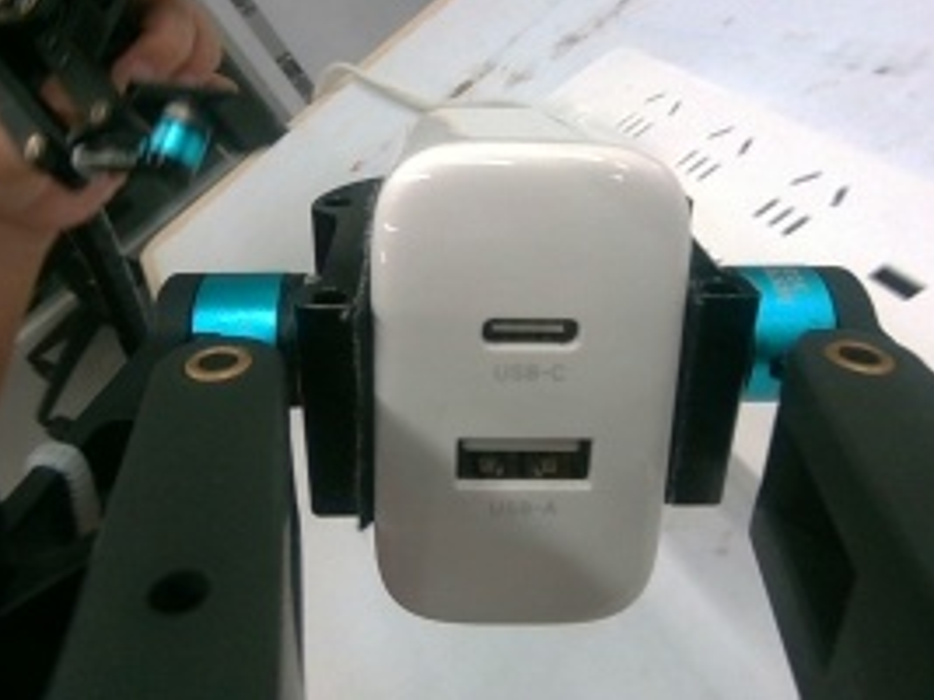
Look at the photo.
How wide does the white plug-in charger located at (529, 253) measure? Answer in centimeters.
3.3 centimeters, roughly.
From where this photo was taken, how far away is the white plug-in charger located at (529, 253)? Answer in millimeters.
Close to 80 millimeters.
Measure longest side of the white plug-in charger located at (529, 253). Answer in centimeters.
That's around 5.8 centimeters.
